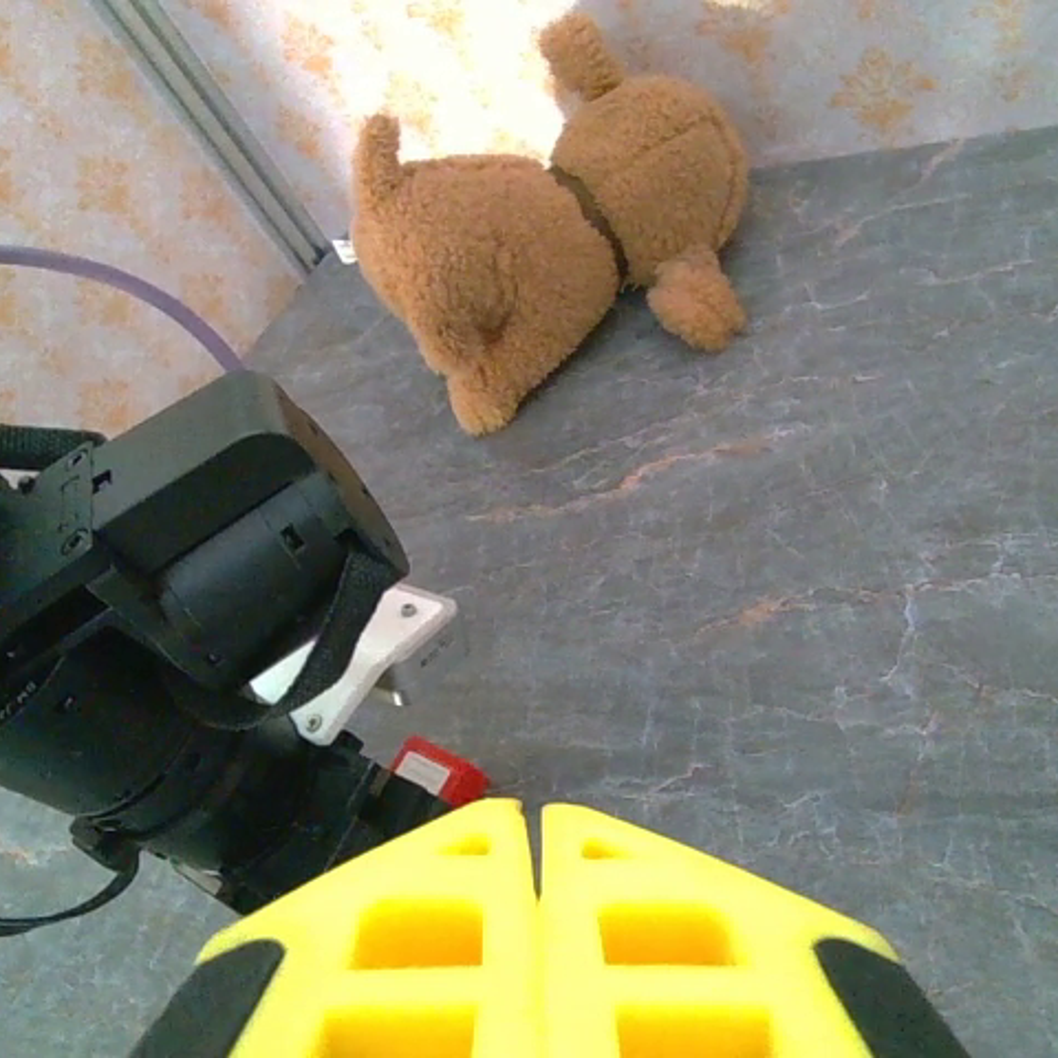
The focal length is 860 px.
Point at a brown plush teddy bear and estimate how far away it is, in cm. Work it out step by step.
Location: (499, 254)
Edges: (393, 312), (735, 134)
Apparent size = √((735 − 393)² + (312 − 134)²) = 386 px
Physical size ≈ 22.4 cm
Depth = focal length × physical size ÷ apparent size = 860 × 22.4 ÷ 386 = 49.9 cm
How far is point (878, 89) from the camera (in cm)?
51.4
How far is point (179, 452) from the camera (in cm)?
20.6
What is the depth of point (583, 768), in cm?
36.2
